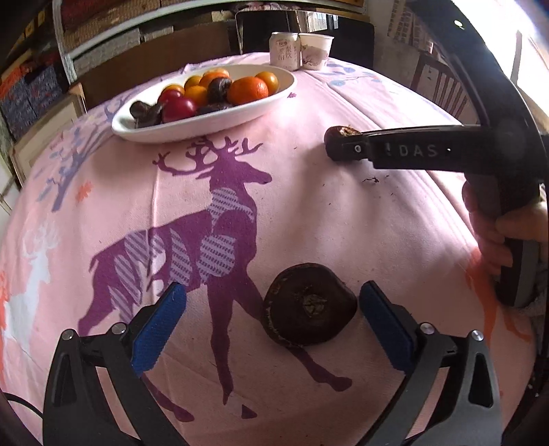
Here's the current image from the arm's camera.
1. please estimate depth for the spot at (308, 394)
about 8.0 centimetres
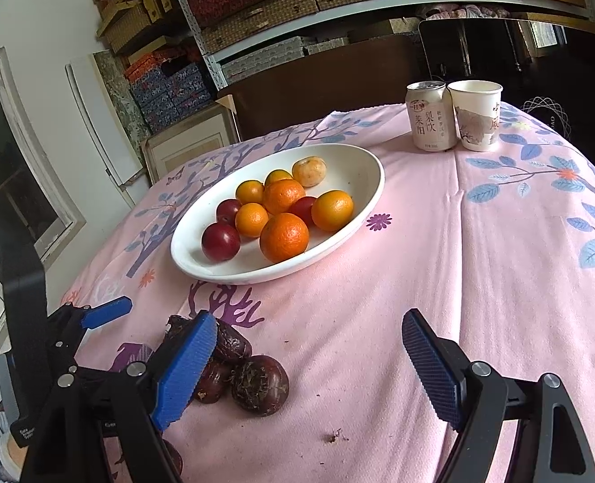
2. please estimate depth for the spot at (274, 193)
about 28.5 centimetres
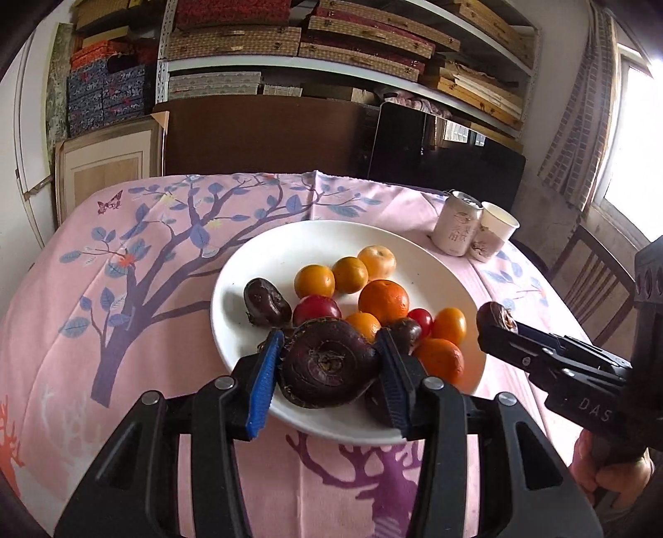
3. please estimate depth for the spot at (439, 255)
about 36.5 centimetres
